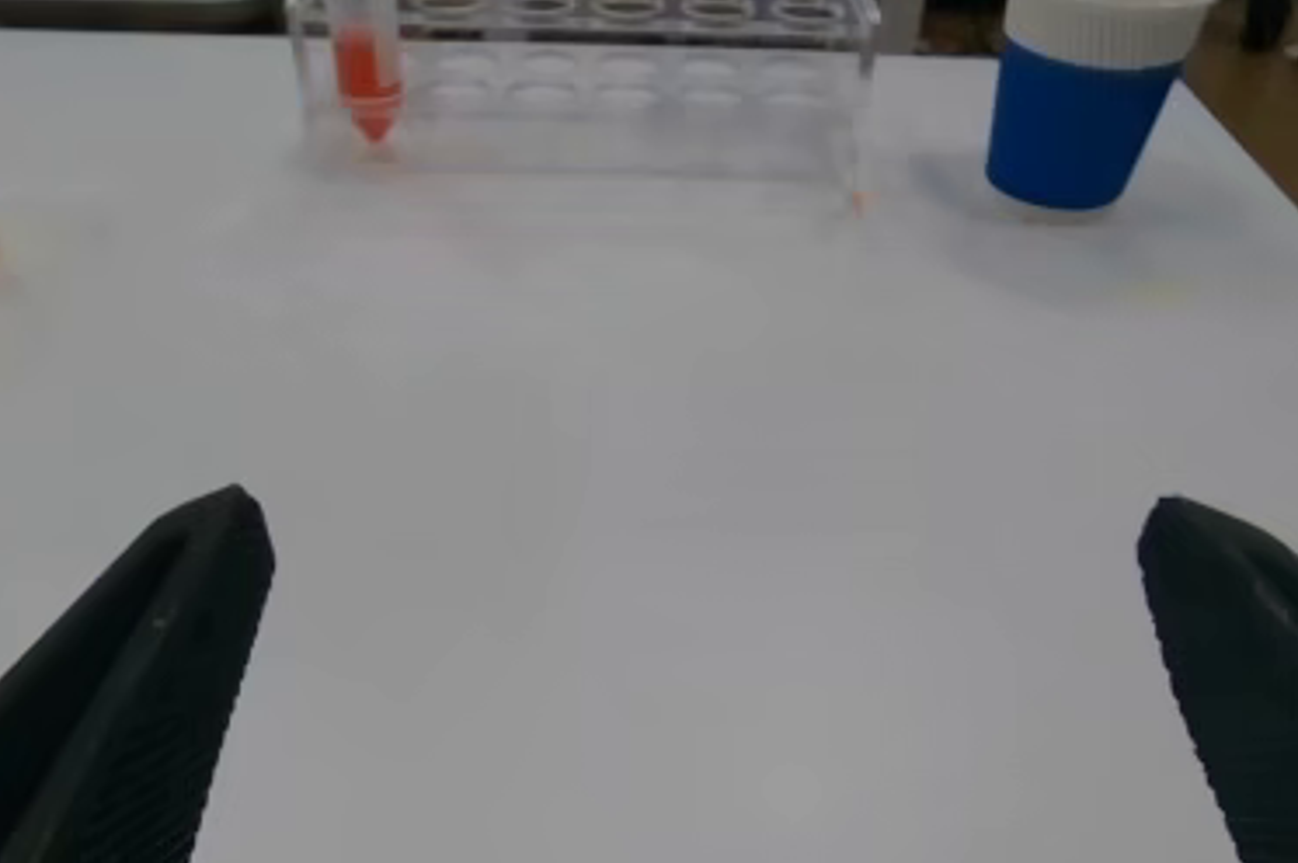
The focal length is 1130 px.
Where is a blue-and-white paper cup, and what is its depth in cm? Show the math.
Location: (1104, 5)
Edges: (998, 68), (1168, 88)
Size in the image = sqrt((1168 - 998)**2 + (88 - 68)**2) = 171 px
Physical size ~ 6.5 cm
Depth = focal length * physical size / size in the image = 1130 * 6.5 / 171 = 43.0 cm
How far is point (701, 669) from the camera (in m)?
0.300
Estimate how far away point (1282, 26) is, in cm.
265.4
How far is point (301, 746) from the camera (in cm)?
27.9
